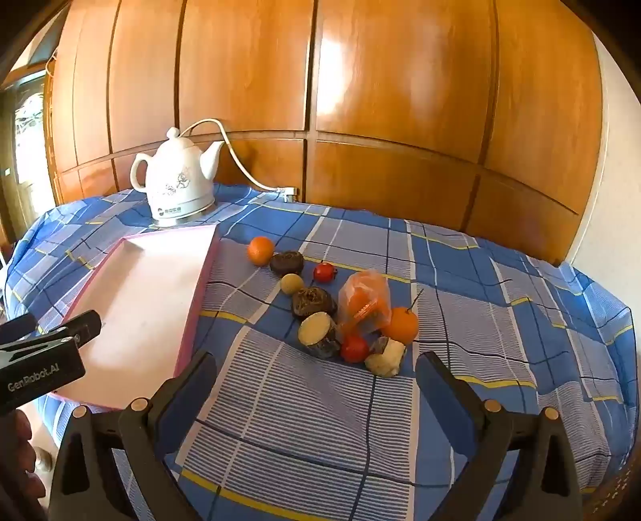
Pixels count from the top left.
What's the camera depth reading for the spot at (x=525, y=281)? ~14.3 in.
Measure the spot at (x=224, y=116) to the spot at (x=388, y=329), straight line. ~23.0 in.
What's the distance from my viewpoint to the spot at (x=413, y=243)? ~16.6 in.
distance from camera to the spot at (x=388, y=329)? ~9.3 in.
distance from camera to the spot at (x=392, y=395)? ~7.7 in.
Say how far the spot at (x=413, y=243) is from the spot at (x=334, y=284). ~7.8 in.
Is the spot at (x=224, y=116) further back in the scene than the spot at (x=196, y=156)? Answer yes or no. Yes.
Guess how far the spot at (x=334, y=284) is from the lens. ~12.6 in.
